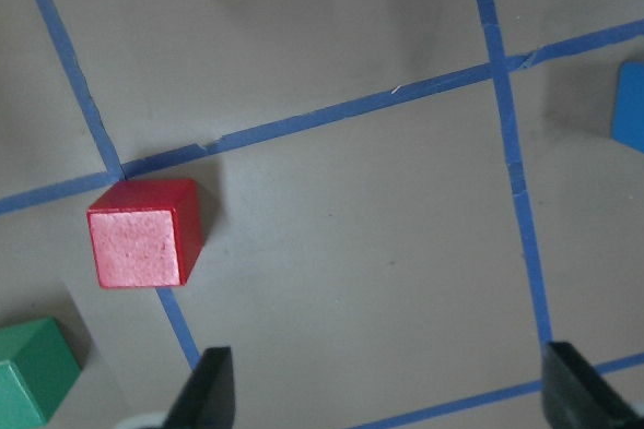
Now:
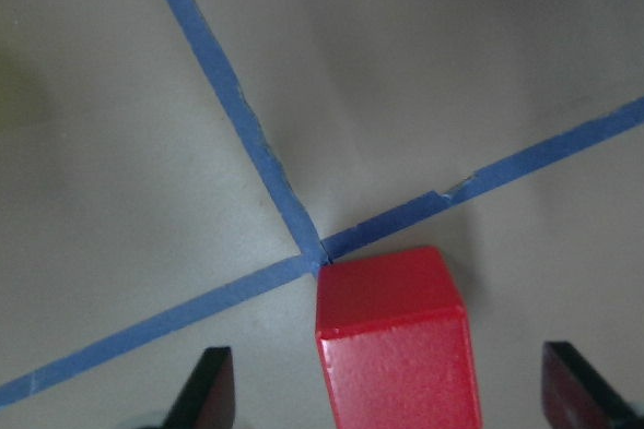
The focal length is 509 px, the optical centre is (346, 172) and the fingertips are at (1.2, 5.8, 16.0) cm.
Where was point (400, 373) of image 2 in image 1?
[135, 241]
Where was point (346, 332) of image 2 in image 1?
[106, 211]
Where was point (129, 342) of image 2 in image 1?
out of view
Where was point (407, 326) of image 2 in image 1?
[142, 213]
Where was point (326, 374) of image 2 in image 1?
[92, 237]
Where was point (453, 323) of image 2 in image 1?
[170, 214]
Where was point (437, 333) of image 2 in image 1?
[160, 219]
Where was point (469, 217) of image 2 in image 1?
[218, 164]
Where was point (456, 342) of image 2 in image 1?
[170, 226]
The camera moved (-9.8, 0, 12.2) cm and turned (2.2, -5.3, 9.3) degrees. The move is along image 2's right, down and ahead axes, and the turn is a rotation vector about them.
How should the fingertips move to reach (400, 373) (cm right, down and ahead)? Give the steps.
Match in image 1: (135, 241)
Lens distortion: small
Corrected for the turn = (135, 241) rotated by (-2.2, 5.3, -9.3) degrees = (202, 287)
Shift in x = 202 - 400 = -198 px
Pixels from centre = 202 - 346 = -144 px
Depth = (focal length * move right - pixels from centre * move ahead) / shift = (509 * (-9.8) - (-144) * 12.2) / (-198) = (-4988.2 - (-1756.8)) / (-198) = -3231.4 / (-198) = 16.3 cm
Right of the camera = (x - centre x) * depth / focal length = (400 - 346) * 16.3 / 509 = 1.7 cm
Down from the camera = (y - centre y) * depth / focal length = (373 - 172) * 16.3 / 509 = 6.4 cm
Offset = (right, down, depth) - fingertips = (1.7, 6.4, 16.3) - (1.2, 5.8, 16.0) = (0.5, 0.6, 0.3) cm
Would closing now pinch that exact spot? yes
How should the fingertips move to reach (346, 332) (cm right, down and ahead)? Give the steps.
Match in image 1: (106, 211)
Lens distortion: small
Corrected for the turn = (106, 211) rotated by (-2.2, 5.3, -9.3) degrees = (171, 262)
Shift in x = 171 - 346 = -175 px
Pixels from centre = 171 - 346 = -175 px
Depth = (focal length * move right - pixels from centre * move ahead) / shift = (509 * (-9.8) - (-175) * 12.2) / (-175) = (-4988.2 - (-2135)) / (-175) = -2853.2 / (-175) = 16.3 cm
Right of the camera = (x - centre x) * depth / focal length = (346 - 346) * 16.3 / 509 = 0.0 cm
Down from the camera = (y - centre y) * depth / focal length = (332 - 172) * 16.3 / 509 = 5.1 cm
Offset = (right, down, depth) - fingertips = (0.0, 5.1, 16.3) - (1.2, 5.8, 16.0) = (-1.2, -0.7, 0.3) cm
Would closing now pinch that exact spot? yes
